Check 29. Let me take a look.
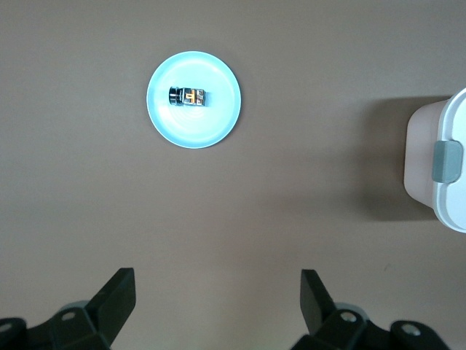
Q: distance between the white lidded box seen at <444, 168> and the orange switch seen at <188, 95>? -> 0.444 meters.
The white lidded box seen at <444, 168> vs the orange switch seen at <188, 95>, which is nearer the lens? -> The white lidded box.
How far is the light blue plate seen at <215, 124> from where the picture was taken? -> 0.572 meters.
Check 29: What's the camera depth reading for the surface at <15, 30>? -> 0.551 meters.
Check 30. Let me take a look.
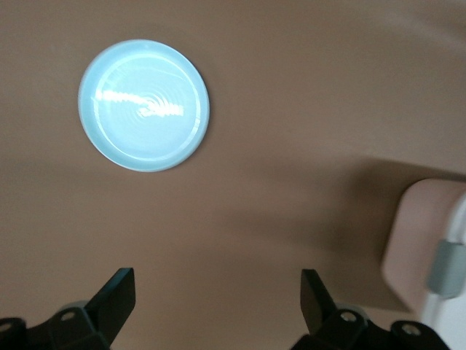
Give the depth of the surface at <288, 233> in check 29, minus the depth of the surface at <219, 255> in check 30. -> 0.146 meters.
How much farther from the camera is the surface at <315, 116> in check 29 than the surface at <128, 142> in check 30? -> 0.145 meters.
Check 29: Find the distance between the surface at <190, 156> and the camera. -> 0.588 meters.
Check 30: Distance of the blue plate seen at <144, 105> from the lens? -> 0.420 meters.
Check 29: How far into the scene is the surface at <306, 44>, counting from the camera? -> 0.550 meters.
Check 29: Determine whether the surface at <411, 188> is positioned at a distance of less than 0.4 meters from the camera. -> No.
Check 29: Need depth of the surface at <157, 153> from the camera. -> 0.588 meters.
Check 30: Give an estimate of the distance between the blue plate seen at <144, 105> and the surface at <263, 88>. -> 0.182 meters.
